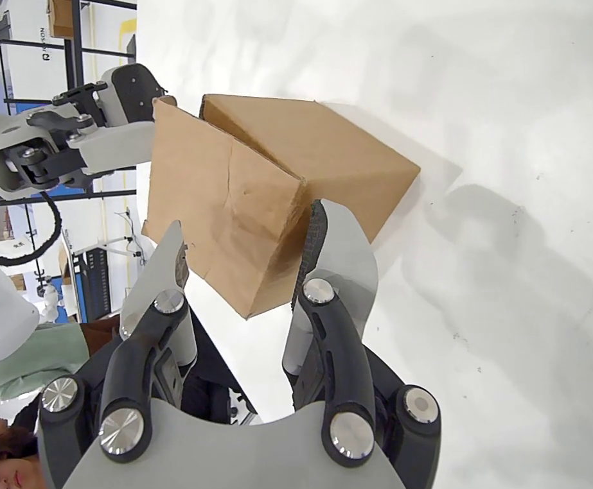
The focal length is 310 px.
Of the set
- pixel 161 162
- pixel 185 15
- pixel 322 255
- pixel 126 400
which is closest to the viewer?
pixel 126 400

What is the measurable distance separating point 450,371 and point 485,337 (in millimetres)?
28

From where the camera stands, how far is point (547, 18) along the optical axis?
106 mm

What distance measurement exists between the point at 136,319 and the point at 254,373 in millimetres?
262

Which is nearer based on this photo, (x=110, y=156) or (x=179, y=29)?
(x=110, y=156)

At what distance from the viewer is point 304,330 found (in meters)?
0.088

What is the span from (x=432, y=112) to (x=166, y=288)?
0.138 metres

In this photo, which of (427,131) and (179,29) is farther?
(179,29)

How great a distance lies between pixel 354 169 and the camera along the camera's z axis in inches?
5.07

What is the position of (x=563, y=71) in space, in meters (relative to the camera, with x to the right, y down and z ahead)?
(0.094, -0.060, 0.107)

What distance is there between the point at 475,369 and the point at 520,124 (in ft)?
0.356

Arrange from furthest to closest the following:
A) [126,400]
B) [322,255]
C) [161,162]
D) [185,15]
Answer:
[185,15] > [161,162] > [322,255] > [126,400]

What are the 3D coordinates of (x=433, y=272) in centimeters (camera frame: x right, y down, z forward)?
(6.6, 1.4, 16.0)

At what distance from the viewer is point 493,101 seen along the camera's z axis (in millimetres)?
126

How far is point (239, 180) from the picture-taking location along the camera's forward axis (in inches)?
4.68

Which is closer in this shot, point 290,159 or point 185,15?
point 290,159

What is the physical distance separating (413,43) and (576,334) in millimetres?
139

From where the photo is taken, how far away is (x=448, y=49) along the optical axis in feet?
0.435

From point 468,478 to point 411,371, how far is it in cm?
5.6

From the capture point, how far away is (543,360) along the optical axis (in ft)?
0.432

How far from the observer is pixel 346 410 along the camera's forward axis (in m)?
0.066

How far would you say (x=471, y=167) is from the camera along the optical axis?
13.7 centimetres

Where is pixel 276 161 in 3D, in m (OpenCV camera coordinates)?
(-0.009, -0.031, 0.116)
